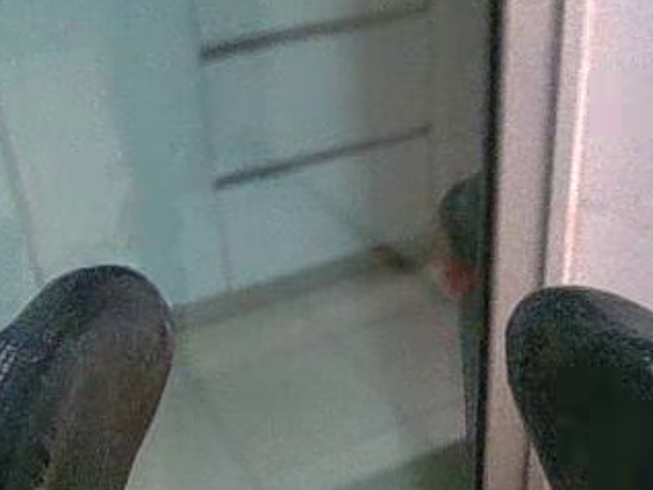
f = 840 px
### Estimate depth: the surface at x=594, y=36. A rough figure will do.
roughly 0.62 m

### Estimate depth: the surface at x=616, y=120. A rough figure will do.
roughly 0.62 m

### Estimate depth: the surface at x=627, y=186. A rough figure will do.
roughly 0.63 m

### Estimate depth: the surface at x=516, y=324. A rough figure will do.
roughly 0.11 m

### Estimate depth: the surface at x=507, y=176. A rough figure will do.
roughly 0.70 m

